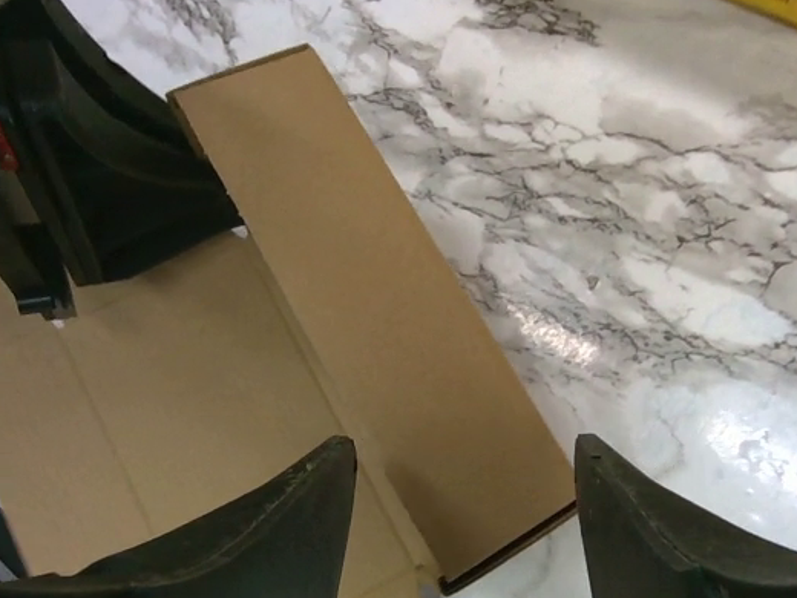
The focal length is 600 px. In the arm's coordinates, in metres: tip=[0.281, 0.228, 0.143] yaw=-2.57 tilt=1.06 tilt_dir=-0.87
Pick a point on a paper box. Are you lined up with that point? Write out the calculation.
Paper box: pixel (377, 321)
Where the gripper would land, going straight down: (488, 453)
Gap right in the picture ≈ -0.033 m
Gap up in the picture ≈ 0.040 m
Picture right, in the arm's axes = (cos(yaw), sin(yaw)) = (cos(-2.57), sin(-2.57)) = (-0.841, -0.541)
Picture up, in the arm's axes = (-sin(yaw), cos(yaw)) = (0.541, -0.841)
Move = gap right * picture right + gap up * picture up = -0.033 * (-0.841, -0.541) + 0.040 * (0.541, -0.841) = (0.049, -0.016) m
New position = tip + move = (0.281, 0.228) + (0.049, -0.016) = (0.330, 0.212) m
Distance to move = sqrt(0.049^2 + (-0.016)^2) = 0.052 m
Lined up (within 0.02 m)? 0.052 >= 0.02, so no
